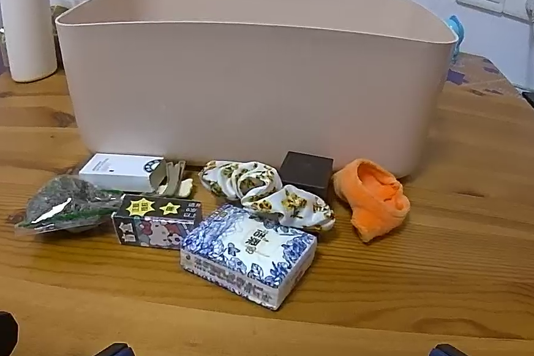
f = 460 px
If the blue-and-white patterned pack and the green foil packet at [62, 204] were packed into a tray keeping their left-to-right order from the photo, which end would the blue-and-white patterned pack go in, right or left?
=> right
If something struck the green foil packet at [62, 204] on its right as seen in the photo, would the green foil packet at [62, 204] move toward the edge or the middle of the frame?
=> the edge
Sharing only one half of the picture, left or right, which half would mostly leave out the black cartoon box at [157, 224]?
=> right
